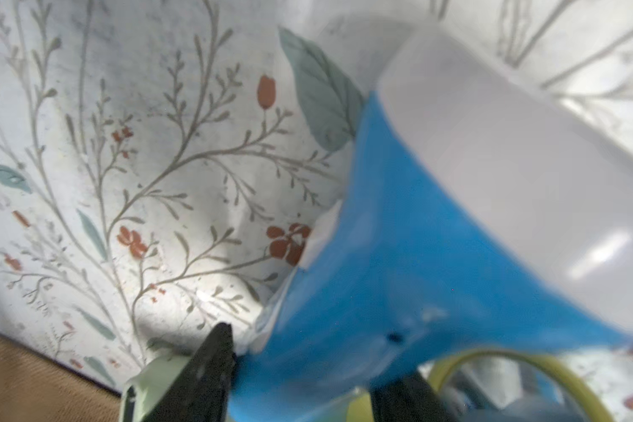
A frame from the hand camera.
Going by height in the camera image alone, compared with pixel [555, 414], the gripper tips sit higher.
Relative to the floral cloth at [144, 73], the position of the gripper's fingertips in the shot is lower.
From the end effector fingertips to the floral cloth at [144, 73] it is 0.09 metres.
